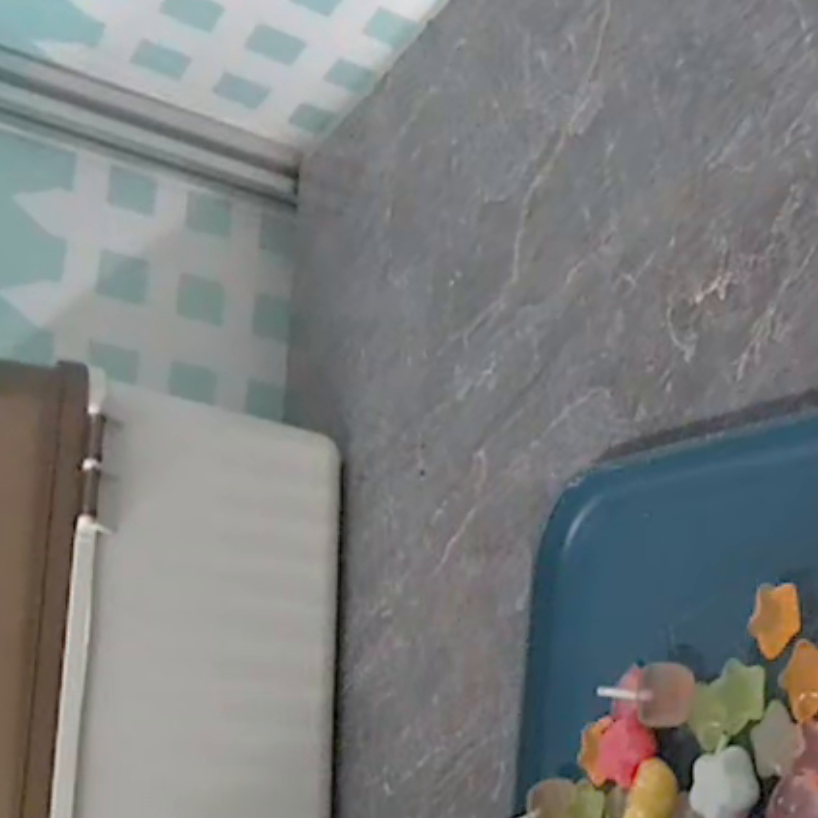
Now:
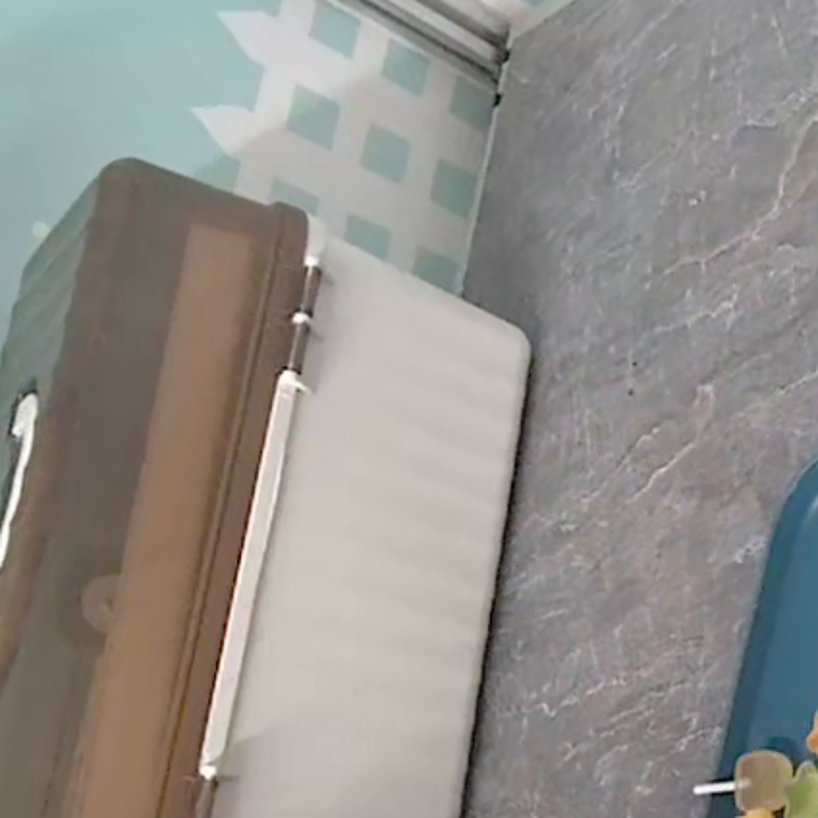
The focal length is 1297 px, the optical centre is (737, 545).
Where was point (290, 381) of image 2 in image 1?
[88, 526]
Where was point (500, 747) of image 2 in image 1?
out of view
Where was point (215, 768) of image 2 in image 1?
out of view
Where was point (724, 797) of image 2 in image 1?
out of view
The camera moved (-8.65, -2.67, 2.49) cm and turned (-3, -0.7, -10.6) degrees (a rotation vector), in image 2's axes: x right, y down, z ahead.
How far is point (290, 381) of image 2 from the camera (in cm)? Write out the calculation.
In image 1: (88, 526)
Lens distortion: small, but non-square pixels can throw off triangulation
Estimated depth ≈ 57.7 cm
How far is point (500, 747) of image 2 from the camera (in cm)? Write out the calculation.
In image 1: out of view, so can't triangulate
Estimated depth ≈ 62.3 cm
